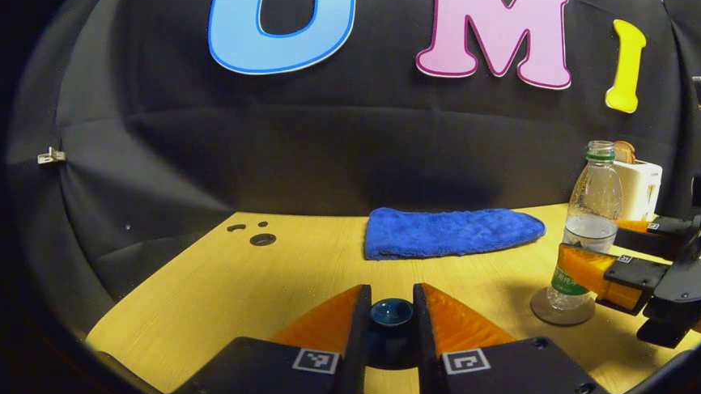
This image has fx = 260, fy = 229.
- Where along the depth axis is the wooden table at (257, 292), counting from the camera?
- Approximately 0.334 meters.
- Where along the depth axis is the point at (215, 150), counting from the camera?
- Approximately 0.493 meters.
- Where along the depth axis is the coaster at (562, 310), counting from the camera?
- Approximately 0.202 meters.
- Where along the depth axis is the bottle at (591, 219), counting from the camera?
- Approximately 0.157 meters.
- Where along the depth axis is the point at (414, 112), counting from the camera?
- Approximately 0.424 meters.
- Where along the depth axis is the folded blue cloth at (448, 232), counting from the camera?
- Approximately 0.458 meters.
